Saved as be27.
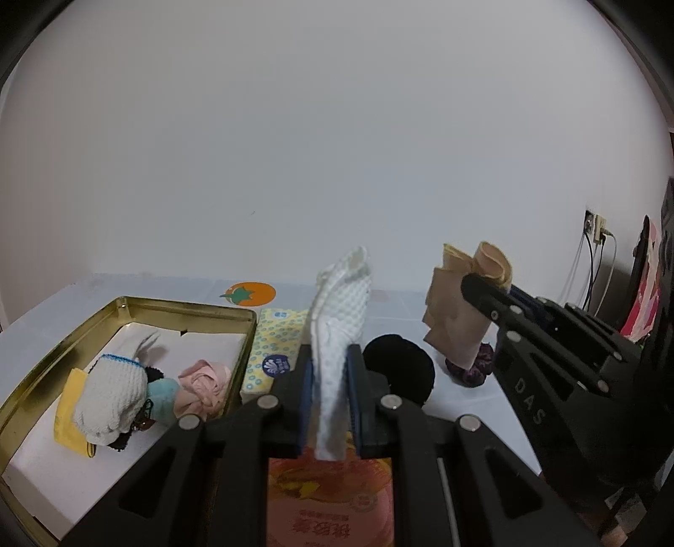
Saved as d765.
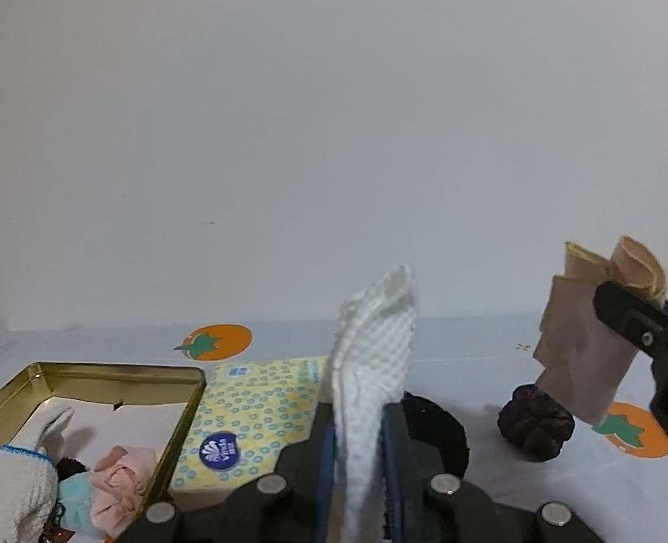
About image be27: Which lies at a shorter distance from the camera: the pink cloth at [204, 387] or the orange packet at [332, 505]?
orange packet
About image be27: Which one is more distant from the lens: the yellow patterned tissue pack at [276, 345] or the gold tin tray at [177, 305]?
gold tin tray
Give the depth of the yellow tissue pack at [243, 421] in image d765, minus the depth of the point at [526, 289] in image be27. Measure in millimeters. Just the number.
-355
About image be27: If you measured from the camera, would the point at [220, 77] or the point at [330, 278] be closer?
point at [330, 278]
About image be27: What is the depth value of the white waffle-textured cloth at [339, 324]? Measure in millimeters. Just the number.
124
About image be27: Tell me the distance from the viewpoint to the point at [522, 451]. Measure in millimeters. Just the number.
147
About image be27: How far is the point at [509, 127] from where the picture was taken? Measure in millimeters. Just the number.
371
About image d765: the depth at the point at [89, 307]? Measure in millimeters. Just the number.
438
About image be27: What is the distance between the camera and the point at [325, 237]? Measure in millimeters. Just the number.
443
